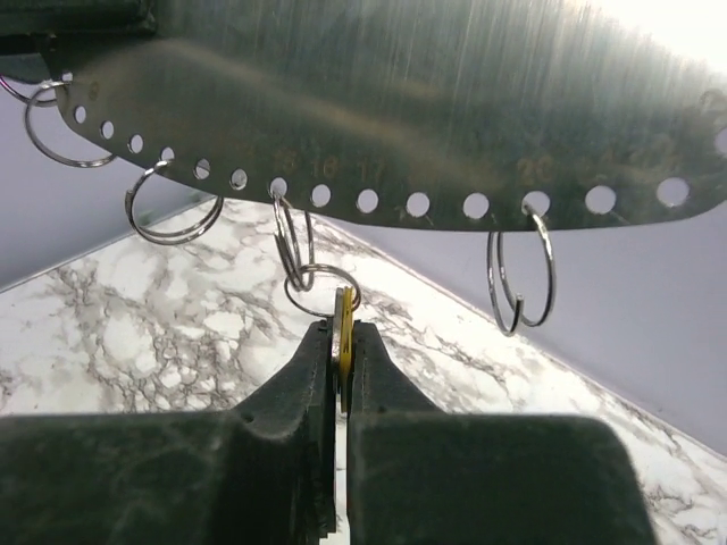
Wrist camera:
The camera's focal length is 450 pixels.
<question>Is the spot at x=101, y=221 out past 2000 mm from the camera? (Y/N)</question>
<answer>N</answer>
<question>Does the spot at x=625, y=383 lie beyond 1000 mm of the camera? (Y/N)</question>
<answer>N</answer>
<question>Which of the two, the spot at x=327, y=403 or the spot at x=588, y=307, is further from the camera?</question>
<answer>the spot at x=588, y=307</answer>
<question>How far are the spot at x=625, y=383 and the spot at x=164, y=257 from each other?</question>
<answer>654 mm</answer>
